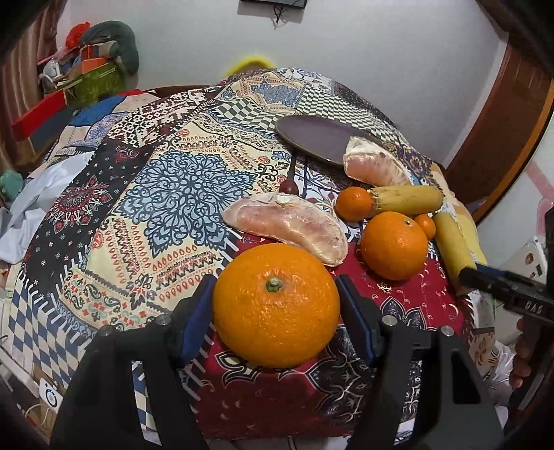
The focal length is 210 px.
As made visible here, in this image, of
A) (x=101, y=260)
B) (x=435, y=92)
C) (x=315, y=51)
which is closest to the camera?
(x=101, y=260)

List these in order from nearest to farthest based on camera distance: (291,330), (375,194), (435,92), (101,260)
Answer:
(291,330) < (101,260) < (375,194) < (435,92)

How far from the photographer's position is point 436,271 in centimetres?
17.2

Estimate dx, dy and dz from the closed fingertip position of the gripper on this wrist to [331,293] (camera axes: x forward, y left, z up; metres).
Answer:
(-0.041, -0.024, 0.003)

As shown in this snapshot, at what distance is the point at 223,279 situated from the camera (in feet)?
0.309

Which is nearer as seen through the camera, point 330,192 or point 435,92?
point 330,192

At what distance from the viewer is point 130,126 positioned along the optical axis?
25.2 centimetres

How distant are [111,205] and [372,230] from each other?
251 millimetres

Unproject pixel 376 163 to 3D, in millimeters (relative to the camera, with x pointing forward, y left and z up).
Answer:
(221, -115, 69)

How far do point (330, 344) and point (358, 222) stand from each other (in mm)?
130

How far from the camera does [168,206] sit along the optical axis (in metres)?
0.162

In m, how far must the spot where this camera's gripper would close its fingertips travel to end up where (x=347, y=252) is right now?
0.075

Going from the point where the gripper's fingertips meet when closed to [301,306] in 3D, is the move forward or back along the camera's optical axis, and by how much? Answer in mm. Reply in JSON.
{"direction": "back", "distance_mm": 52}

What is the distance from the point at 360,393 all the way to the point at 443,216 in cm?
22.2

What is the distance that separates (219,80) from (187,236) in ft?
4.859

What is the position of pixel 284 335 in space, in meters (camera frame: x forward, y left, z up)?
(0.074, -0.003, -0.043)

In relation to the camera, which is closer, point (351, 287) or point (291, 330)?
point (291, 330)

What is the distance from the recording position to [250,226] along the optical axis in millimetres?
164

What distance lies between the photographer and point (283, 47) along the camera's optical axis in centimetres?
103.7

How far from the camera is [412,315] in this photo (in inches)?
5.16

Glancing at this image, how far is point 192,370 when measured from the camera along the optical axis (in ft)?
0.318

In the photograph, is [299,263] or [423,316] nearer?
[299,263]

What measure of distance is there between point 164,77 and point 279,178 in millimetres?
1538

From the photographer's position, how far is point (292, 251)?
10.2 cm

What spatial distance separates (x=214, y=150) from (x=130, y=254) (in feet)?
0.514

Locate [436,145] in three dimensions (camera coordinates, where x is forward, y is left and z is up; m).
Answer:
(1.618, -1.621, 0.797)

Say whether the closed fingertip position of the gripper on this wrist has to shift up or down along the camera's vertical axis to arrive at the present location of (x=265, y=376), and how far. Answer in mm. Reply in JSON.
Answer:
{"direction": "down", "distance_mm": 54}
